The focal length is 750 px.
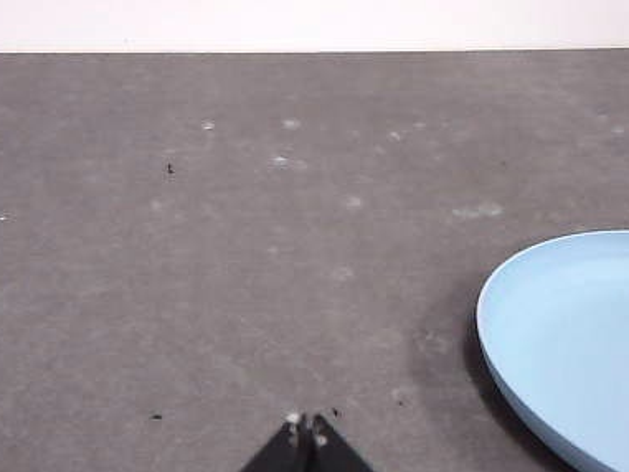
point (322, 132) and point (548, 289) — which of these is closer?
point (548, 289)

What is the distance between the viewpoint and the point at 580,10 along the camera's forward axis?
2.647ft

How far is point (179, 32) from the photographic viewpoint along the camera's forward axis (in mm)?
760

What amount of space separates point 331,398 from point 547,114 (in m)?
0.415

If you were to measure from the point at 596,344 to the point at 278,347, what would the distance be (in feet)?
0.492

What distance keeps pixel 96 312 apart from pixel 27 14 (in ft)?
1.545

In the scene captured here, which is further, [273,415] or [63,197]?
[63,197]

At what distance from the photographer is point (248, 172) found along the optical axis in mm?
522

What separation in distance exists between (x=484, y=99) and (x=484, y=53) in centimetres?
14.8

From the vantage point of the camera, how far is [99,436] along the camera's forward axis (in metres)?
0.292

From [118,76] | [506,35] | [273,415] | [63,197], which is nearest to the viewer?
[273,415]

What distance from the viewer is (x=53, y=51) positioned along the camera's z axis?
2.464ft

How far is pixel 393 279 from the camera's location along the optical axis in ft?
1.335

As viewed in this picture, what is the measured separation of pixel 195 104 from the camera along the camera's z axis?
2.085 ft

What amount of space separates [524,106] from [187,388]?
1.479 feet

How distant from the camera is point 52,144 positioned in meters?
0.548

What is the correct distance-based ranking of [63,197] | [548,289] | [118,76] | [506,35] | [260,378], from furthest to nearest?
1. [506,35]
2. [118,76]
3. [63,197]
4. [548,289]
5. [260,378]

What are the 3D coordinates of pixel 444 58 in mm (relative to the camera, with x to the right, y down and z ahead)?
(132, -179, 779)

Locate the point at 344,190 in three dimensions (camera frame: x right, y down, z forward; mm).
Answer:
(20, -30, 504)

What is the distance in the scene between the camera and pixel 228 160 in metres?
0.538

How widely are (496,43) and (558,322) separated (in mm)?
515

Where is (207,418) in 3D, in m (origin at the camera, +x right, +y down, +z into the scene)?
(-0.044, 0.075, 0.305)

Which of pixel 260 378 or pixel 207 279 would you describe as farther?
pixel 207 279
